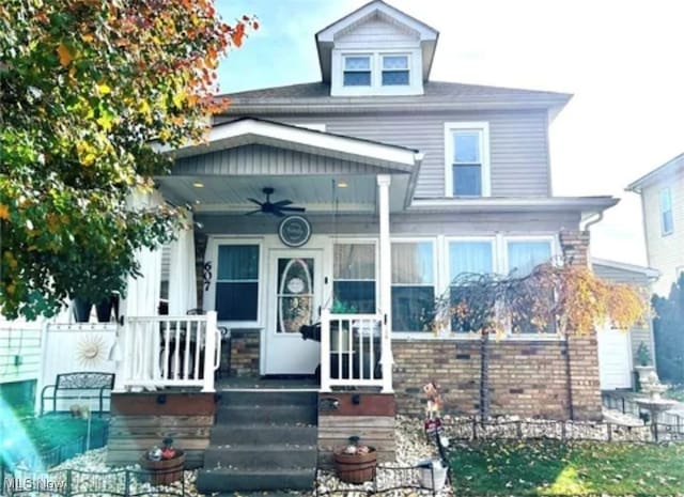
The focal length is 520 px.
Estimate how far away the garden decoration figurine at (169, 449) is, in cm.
531.1
